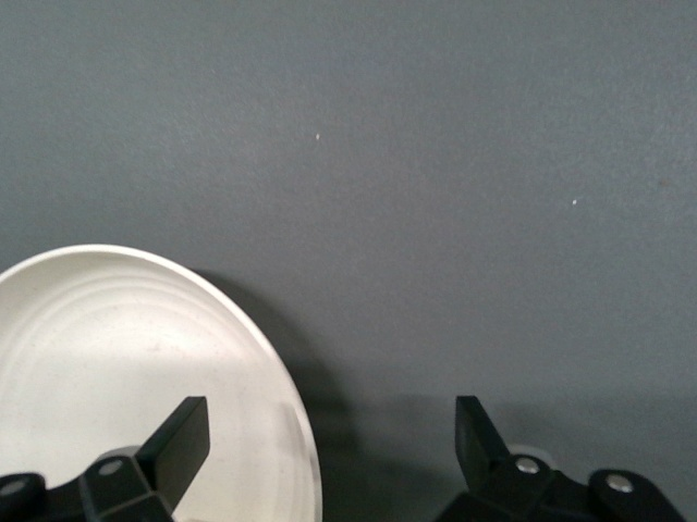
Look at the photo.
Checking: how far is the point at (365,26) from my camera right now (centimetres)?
About 18 cm.
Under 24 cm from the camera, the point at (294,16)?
Yes.
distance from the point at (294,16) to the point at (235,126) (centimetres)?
Roughly 6 cm.
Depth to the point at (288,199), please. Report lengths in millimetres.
That's 187 mm.
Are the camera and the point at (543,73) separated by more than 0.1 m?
Yes.
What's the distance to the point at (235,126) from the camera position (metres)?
Estimated at 0.19 m.
